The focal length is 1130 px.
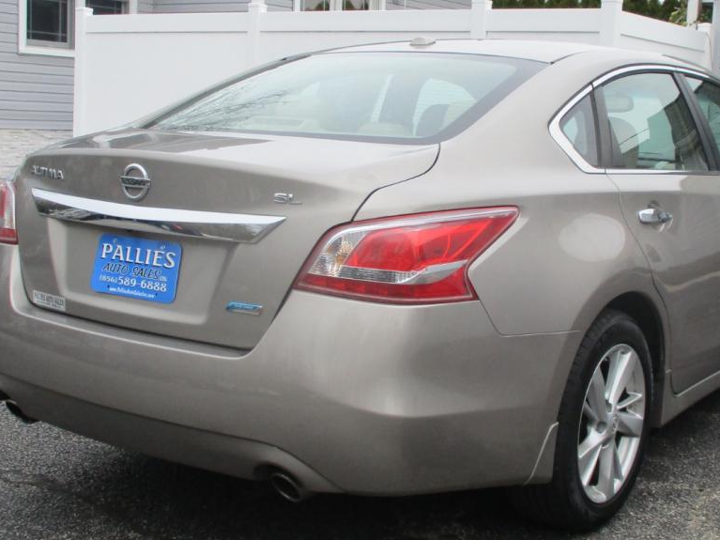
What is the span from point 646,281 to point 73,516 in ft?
6.36

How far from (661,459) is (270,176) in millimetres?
2102

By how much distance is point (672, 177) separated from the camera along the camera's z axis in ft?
12.9

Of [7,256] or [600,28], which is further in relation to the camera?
[600,28]

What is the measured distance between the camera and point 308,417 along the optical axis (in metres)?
2.83

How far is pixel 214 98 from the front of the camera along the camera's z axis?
419 centimetres

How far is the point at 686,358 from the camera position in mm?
3933

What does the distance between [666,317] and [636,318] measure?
15cm

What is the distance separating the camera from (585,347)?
3.26 metres

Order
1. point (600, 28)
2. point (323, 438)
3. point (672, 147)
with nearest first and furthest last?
point (323, 438)
point (672, 147)
point (600, 28)

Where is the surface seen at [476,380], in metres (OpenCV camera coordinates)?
(0.30, 0.29, 2.94)

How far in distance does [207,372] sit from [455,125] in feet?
3.42

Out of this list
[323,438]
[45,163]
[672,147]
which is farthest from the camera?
[672,147]

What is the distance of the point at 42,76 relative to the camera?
14.8 meters

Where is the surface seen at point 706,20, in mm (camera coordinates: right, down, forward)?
(5337, -3849, 17181)

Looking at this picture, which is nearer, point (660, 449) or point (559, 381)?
point (559, 381)

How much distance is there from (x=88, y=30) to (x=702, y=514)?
35.1ft

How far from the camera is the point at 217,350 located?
9.71ft

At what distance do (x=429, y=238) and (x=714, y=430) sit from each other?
7.49 feet

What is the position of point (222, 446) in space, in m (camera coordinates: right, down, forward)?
(-0.35, 0.45, 2.95)

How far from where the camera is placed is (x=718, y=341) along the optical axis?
13.7ft

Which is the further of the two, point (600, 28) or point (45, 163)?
point (600, 28)

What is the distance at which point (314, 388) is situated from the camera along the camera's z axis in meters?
2.82
